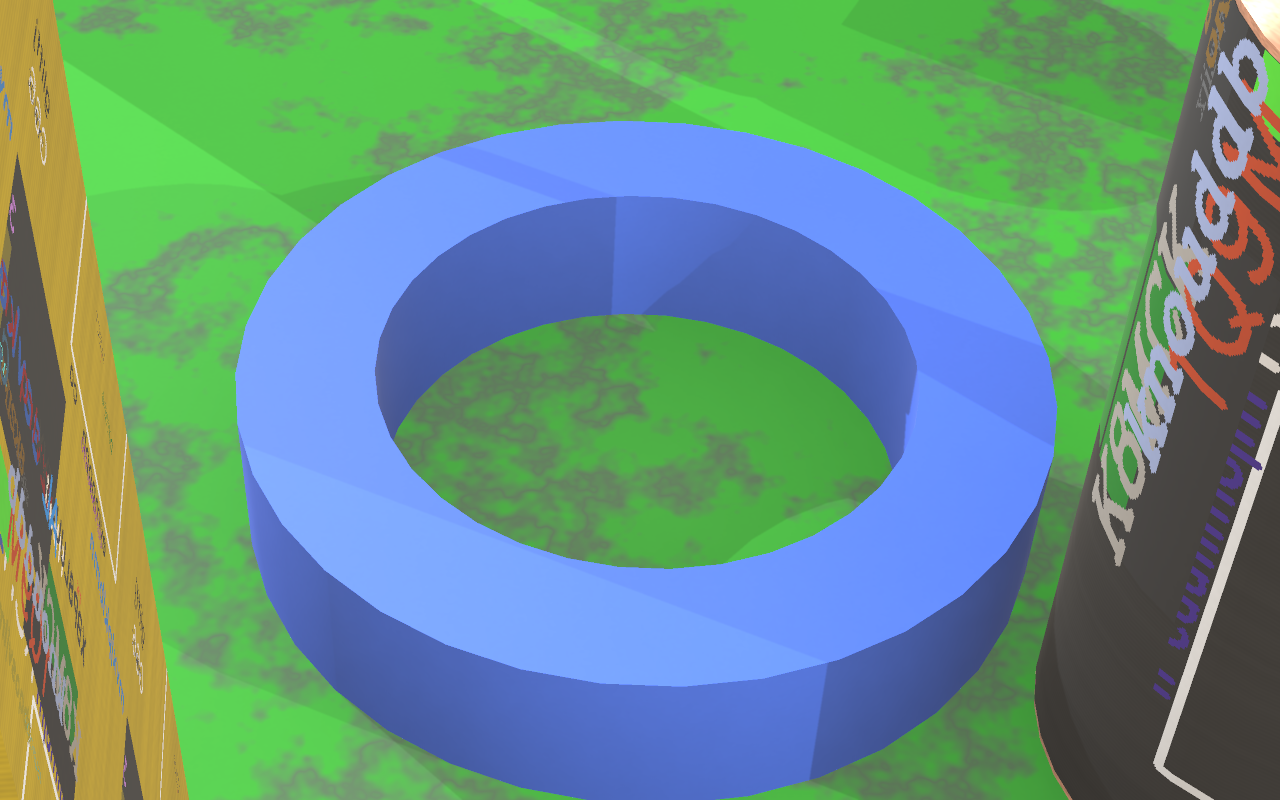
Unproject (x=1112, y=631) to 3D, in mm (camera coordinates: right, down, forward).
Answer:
(56, 27, 258)

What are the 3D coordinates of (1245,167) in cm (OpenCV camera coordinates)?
(5.8, -2.2, 21.1)

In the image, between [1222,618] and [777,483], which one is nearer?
[1222,618]

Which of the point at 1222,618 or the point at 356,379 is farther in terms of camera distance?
the point at 356,379

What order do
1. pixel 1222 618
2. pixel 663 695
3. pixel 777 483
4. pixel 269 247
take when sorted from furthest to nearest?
pixel 269 247 → pixel 777 483 → pixel 663 695 → pixel 1222 618

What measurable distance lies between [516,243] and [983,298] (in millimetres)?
71

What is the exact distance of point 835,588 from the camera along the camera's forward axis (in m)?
0.28

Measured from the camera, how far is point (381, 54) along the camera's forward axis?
398 mm

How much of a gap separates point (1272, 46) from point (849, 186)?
0.14 m

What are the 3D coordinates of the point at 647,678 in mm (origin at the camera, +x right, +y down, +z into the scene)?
(1, 34, 265)

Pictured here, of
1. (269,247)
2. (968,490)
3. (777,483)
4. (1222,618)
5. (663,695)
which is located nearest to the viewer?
(1222,618)

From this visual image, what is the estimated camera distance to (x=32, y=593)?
152 millimetres

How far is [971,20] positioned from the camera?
1.358ft

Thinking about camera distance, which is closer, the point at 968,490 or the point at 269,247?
the point at 968,490

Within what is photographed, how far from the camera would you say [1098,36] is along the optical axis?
412 mm

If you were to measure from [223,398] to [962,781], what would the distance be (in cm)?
12.5

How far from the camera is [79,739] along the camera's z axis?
0.17 meters

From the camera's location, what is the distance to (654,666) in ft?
0.87

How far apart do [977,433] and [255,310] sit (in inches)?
4.05

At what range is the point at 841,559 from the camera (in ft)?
0.92

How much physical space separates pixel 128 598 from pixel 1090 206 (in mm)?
217

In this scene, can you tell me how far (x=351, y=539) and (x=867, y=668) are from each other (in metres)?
0.07

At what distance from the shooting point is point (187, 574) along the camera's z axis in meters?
0.31
